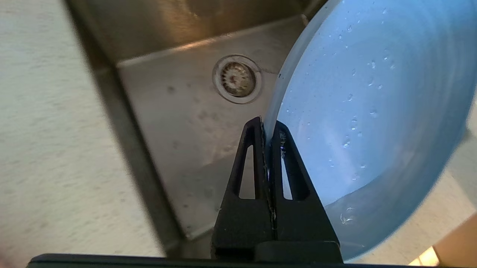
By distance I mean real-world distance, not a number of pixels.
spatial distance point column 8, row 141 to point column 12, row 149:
0.009 m
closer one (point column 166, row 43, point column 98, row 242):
point column 98, row 242
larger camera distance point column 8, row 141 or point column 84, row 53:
point column 84, row 53
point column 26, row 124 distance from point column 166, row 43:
0.347 m
